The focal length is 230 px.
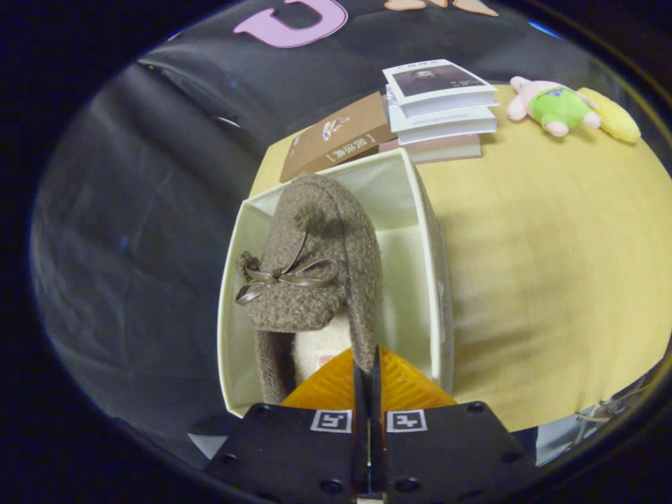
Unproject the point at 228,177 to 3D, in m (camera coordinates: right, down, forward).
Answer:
(-0.420, -0.324, 0.770)

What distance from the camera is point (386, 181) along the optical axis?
20.2 cm

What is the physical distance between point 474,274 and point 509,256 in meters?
0.053

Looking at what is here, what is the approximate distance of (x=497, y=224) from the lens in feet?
0.810

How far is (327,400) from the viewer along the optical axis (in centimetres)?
8.1

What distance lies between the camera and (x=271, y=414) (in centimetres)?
6.3

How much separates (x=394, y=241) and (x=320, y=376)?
238mm

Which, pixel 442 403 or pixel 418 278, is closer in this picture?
pixel 442 403

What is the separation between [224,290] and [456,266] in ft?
0.914

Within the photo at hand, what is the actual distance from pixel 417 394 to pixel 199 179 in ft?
2.848

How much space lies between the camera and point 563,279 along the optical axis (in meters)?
0.170

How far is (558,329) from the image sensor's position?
15.3 centimetres

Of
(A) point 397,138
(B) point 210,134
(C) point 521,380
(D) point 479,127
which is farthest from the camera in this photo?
(B) point 210,134

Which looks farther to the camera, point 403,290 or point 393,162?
point 403,290

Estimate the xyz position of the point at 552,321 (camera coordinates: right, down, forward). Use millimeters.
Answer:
(243, 91, 162)

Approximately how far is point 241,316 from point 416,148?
376mm

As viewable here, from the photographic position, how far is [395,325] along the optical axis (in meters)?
0.263

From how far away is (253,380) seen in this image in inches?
8.58

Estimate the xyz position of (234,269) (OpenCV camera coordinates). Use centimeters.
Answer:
(-11.8, 2.2, 24.6)

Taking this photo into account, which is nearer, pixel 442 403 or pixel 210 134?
pixel 442 403

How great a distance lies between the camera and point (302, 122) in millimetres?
771

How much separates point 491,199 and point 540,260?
0.124m

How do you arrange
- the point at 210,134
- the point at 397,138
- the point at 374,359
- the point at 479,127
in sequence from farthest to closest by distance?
the point at 210,134 > the point at 397,138 > the point at 479,127 > the point at 374,359
